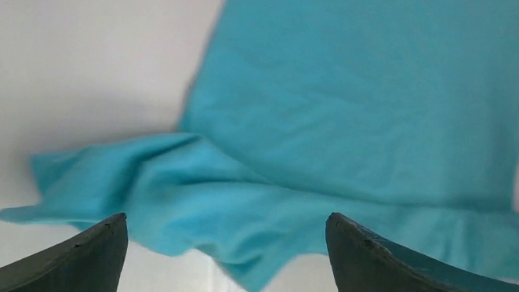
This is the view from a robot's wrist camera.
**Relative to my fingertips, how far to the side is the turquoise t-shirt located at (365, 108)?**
My estimate is 14.3 cm to the right.

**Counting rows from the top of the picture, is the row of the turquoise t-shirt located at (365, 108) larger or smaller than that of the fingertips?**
The row number is smaller for the turquoise t-shirt located at (365, 108).

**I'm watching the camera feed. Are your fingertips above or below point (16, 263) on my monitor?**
In the picture, the fingertips are above point (16, 263).

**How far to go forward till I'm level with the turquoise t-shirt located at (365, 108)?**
Approximately 19.8 cm.

